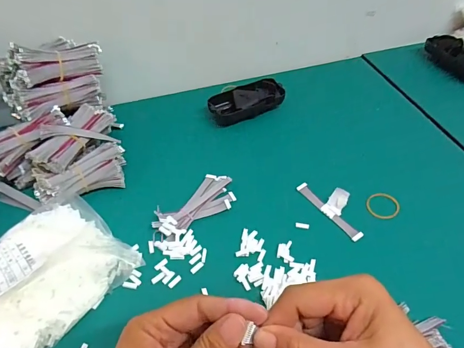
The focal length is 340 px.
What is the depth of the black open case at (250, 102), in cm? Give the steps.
Edge pixels: (210, 114), (284, 89)
Physical span ≈ 11.4 cm
Apparent span = sqrt((284 - 210)^2 + (114 - 89)^2) = 78 px
Depth = focal length * physical span / apparent span = 340 * 11.4 / 78 = 49.7 cm
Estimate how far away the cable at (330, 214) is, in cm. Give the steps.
Edge pixels: (302, 183), (362, 237)
Physical span ≈ 9.0 cm
Apparent span = sqrt((362 - 302)^2 + (237 - 183)^2) = 81 px
Depth = focal length * physical span / apparent span = 340 * 9.0 / 81 = 37.8 cm
